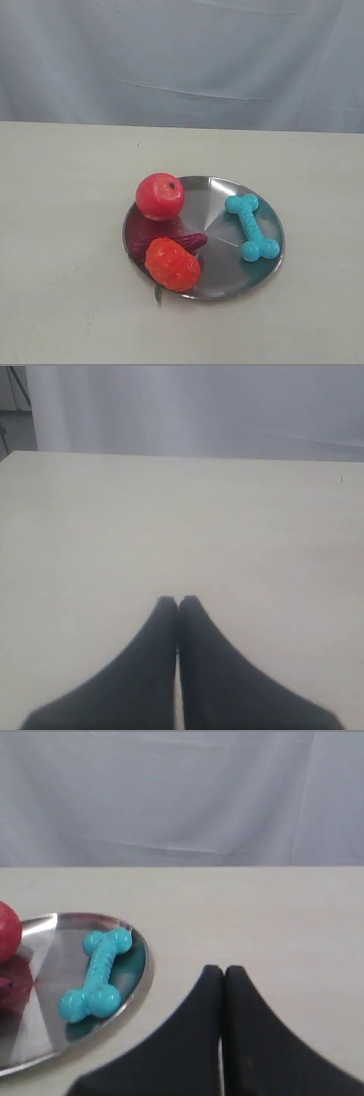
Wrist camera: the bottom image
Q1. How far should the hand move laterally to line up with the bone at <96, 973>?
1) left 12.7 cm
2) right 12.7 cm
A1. 1

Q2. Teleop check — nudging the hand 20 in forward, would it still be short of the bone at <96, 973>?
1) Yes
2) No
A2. 2

